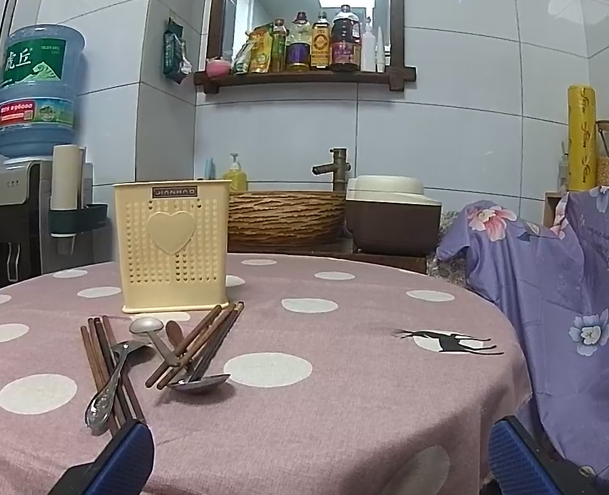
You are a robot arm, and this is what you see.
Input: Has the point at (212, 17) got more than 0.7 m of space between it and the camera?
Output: Yes.
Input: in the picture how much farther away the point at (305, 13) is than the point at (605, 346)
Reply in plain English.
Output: I'd say 0.61 m.
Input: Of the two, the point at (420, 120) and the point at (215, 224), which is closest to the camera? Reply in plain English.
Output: The nearer one is the point at (215, 224).
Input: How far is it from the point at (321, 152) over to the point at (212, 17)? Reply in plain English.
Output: Roughly 0.69 m in a straight line.
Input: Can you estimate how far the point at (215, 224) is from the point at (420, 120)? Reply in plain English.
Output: Looks like 1.09 m.
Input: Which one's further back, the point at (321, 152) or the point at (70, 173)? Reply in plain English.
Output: The point at (321, 152) is the more distant one.
